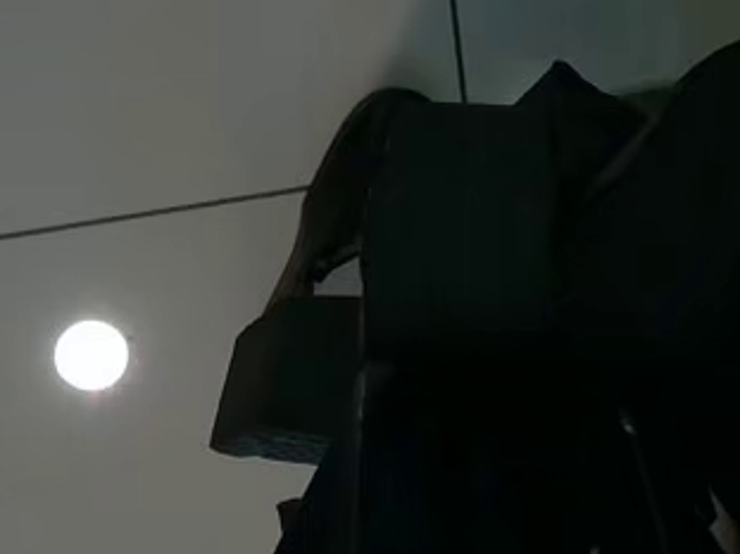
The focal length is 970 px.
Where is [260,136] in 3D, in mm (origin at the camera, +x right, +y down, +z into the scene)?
(-68, -87, 597)

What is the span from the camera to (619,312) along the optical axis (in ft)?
0.32

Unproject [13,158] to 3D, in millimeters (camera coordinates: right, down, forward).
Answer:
(-215, -71, 582)

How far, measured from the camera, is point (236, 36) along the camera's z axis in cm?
58.3

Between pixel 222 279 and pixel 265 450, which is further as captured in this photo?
pixel 222 279

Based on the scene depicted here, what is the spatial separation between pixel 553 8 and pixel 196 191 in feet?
0.83

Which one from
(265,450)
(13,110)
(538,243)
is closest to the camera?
(538,243)

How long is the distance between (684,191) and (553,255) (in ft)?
0.06

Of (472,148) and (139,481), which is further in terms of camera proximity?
(139,481)

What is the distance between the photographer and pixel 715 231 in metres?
0.10

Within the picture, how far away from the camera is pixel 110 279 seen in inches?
23.86

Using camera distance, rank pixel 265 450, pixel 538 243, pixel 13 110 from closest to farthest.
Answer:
pixel 538 243 < pixel 265 450 < pixel 13 110

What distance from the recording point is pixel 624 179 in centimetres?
10.5

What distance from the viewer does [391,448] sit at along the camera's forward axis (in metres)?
0.08

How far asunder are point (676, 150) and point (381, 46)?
510 mm

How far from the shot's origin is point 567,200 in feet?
0.34

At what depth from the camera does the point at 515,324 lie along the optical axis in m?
0.09

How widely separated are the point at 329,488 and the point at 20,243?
55.6 centimetres

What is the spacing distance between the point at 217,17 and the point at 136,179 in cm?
11.0

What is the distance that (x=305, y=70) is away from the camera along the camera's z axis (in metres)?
0.59

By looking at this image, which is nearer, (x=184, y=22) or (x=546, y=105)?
(x=546, y=105)

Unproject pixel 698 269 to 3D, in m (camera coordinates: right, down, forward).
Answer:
(0.033, -0.001, 0.098)

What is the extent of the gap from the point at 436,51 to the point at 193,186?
173mm
